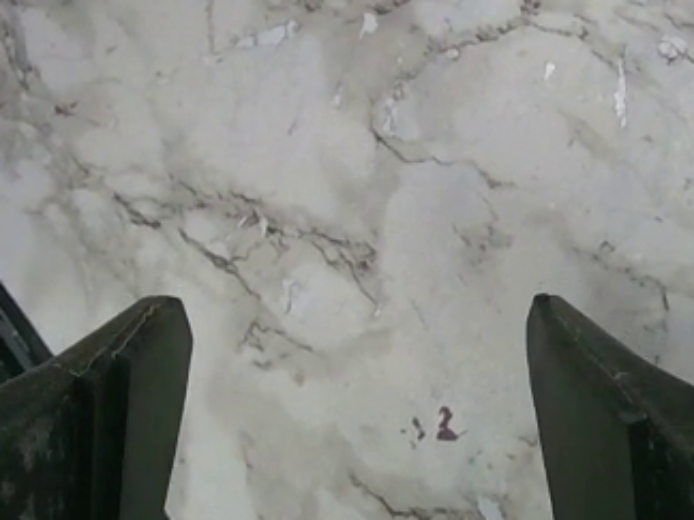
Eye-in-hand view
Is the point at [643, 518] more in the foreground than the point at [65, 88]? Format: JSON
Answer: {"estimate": true}
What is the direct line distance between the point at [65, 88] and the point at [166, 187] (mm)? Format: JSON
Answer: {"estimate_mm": 83}
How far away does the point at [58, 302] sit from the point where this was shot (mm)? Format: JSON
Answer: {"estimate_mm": 345}
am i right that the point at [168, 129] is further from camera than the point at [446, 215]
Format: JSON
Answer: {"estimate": true}
